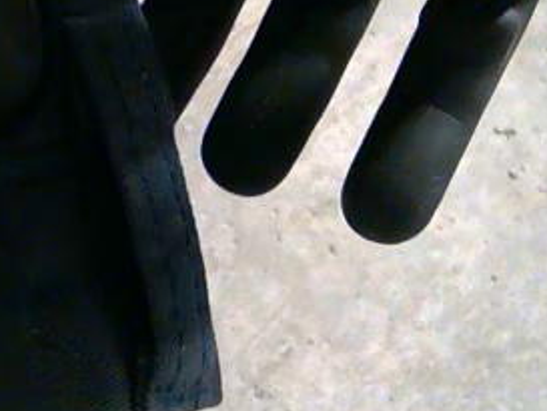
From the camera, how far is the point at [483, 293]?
Estimated at 840 millimeters.
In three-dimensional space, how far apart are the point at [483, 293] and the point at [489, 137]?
~174 millimeters
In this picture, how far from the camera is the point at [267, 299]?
Its depth is about 795 millimeters.
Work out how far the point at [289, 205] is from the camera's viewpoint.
Close to 830 millimeters.
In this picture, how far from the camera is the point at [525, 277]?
855 millimeters or so.
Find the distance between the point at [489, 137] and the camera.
It's about 898 millimeters away.
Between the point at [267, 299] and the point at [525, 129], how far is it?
roughly 347 millimeters
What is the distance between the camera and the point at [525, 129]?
Roughly 909 millimeters from the viewpoint.
